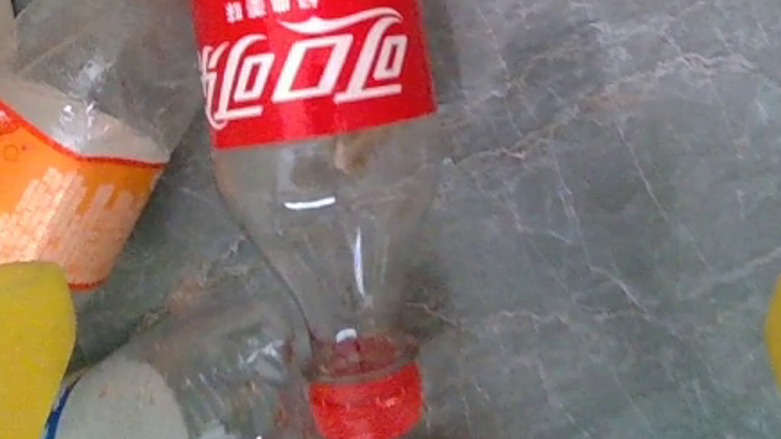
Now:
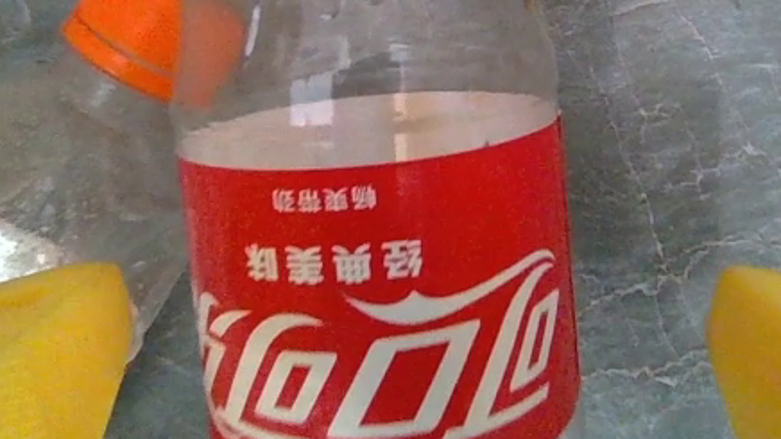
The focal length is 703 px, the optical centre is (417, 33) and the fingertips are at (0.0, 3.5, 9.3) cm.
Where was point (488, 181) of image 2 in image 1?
out of view
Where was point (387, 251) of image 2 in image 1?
out of view
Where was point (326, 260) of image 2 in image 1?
[267, 2]
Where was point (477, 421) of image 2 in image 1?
[354, 91]
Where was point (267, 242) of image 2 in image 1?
out of view
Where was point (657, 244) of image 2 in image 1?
[502, 62]
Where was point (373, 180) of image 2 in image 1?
out of view
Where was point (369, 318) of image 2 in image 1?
[291, 30]
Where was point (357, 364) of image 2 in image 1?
[285, 57]
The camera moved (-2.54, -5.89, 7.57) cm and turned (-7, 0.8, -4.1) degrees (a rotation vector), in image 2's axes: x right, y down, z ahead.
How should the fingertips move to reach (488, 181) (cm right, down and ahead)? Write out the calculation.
In image 1: out of view, so can't triangulate
Depth by eye ≈ 9.2 cm
Right of the camera = (x − centre x) × depth / focal length = (488 − 417) × 9.2 / 703 = 0.9 cm
Down from the camera = (y − centre y) × depth / focal length = (181 − 33) × 9.2 / 703 = 1.9 cm
Offset = (right, down, depth) − fingertips = (0.9, 1.9, 9.2) − (0.0, 3.5, 9.3) = (0.9, -1.6, -0.1) cm
Would the fingertips close on that exact spot? maybe
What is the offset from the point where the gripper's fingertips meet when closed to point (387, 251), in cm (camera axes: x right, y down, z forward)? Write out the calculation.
In image 1: out of view, so can't triangulate
Depth by eye ≈ 8.8 cm
Right of the camera = (x − centre x) × depth / focal length = (387 − 417) × 8.8 / 703 = -0.4 cm
Down from the camera = (y − centre y) × depth / focal length = (251 − 33) × 8.8 / 703 = 2.7 cm
Offset = (right, down, depth) − fingertips = (-0.4, 2.7, 8.8) − (0.0, 3.5, 9.3) = (-0.4, -0.8, -0.5) cm
Would the fingertips close on that exact spot? yes
